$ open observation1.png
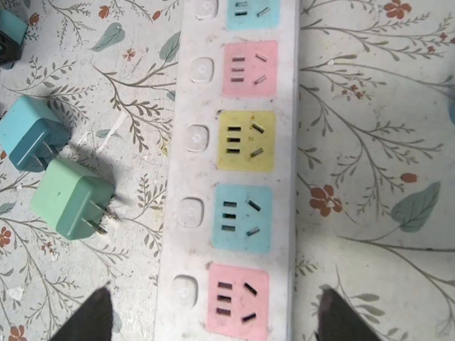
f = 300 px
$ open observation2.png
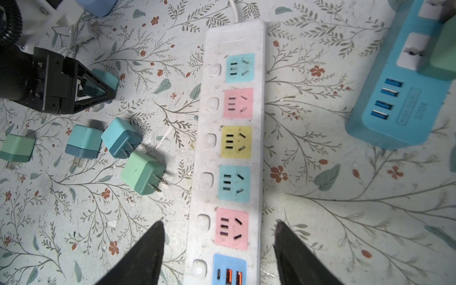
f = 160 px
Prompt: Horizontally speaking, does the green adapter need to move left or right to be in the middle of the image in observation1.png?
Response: Right

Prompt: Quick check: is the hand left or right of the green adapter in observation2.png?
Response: Right

